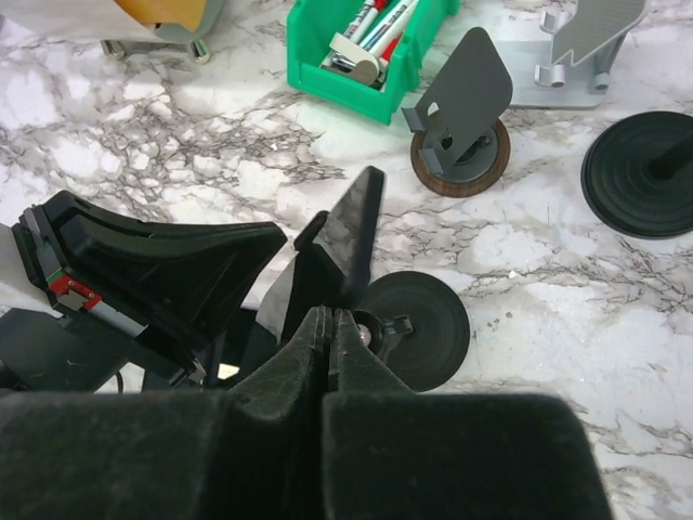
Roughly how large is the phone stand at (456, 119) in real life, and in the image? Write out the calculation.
Actual size ≈ 13.7 cm
Endpoints: (454, 196), (460, 41)
Size in pixels = sqrt((460 - 454)^2 + (196 - 41)^2) = 155 px
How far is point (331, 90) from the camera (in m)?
0.42
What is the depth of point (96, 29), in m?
0.42
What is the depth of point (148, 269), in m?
0.20
